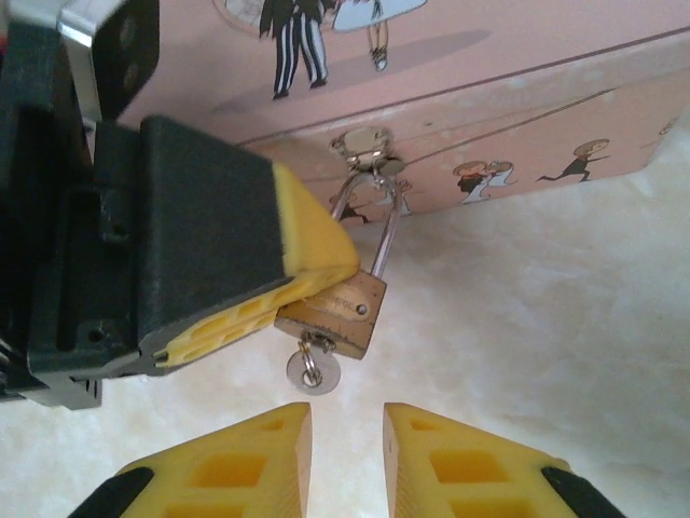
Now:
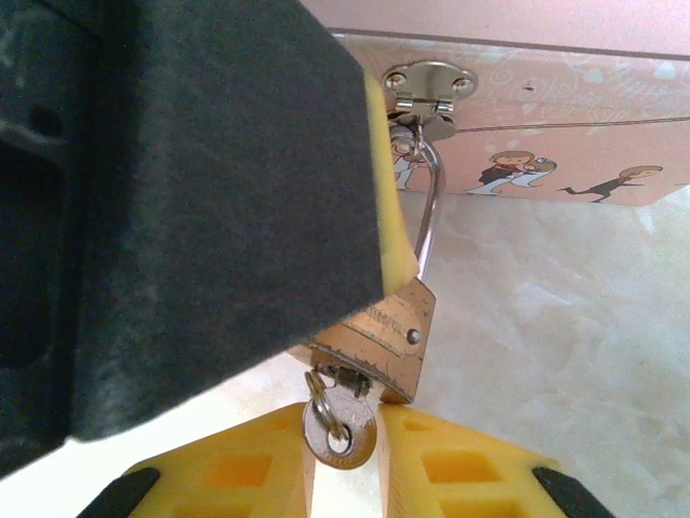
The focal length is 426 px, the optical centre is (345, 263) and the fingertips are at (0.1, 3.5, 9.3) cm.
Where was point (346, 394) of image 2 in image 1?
[318, 351]
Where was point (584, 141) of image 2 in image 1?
[514, 141]
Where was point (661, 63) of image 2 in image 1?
[509, 79]
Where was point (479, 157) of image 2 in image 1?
[444, 175]
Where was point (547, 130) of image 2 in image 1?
[475, 142]
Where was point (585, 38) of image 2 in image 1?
[445, 83]
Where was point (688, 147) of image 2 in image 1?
[607, 120]
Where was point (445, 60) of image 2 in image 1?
[362, 126]
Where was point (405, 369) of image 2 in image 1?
[355, 330]
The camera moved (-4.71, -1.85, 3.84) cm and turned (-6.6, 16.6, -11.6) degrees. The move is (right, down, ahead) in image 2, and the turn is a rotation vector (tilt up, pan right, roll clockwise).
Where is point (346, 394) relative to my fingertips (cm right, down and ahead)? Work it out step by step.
Same point in image 1: (318, 351)
Lens distortion: small
Corrected for the turn = (318, 351) rotated by (6.6, -16.6, 11.6) degrees = (177, 285)
Parallax in x = 177 - 346 = -169 px
Pixels from centre = 177 - 345 = -168 px
Depth = (focal length * move right - pixels from centre * move ahead) / parallax = (426 * (-4.71) - (-168) * 3.84) / (-169) = (-2006.46 - (-645.12)) / (-169) = -1361.34 / (-169) = 8.1 cm
Right of the camera = (x - centre x) * depth / focal length = (346 - 345) * 8.1 / 426 = 0.0 cm
Down from the camera = (y - centre y) * depth / focal length = (394 - 263) * 8.1 / 426 = 2.5 cm
Offset = (right, down, depth) - fingertips = (0.0, 2.5, 8.1) - (0.1, 3.5, 9.3) = (-0.1, -1.0, -1.2) cm
If I closed now, would that point be between the fingertips? maybe
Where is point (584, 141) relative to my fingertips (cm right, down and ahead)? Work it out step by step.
Same point in image 1: (514, 141)
Lens distortion: small
Corrected for the turn = (514, 141) rotated by (6.6, -16.6, 11.6) degrees = (411, 121)
Parallax in x = 411 - 584 = -173 px
Pixels from centre = 411 - 345 = 66 px
Depth = (focal length * move right - pixels from centre * move ahead) / parallax = (426 * (-4.71) - 66 * 3.84) / (-173) = (-2006.46 - 253.44) / (-173) = -2259.9 / (-173) = 13.1 cm
Right of the camera ~ 7.5 cm
Down from the camera ~ -3.8 cm
Offset = (right, down, depth) - fingertips = (7.5, -3.8, 13.1) - (0.1, 3.5, 9.3) = (7.4, -7.3, 3.8) cm
If I closed now, would that point be between the fingertips? no
